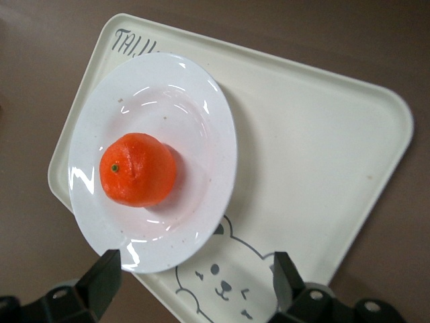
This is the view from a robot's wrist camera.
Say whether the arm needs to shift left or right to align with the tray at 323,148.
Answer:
right
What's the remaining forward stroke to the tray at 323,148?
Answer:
5.8 cm
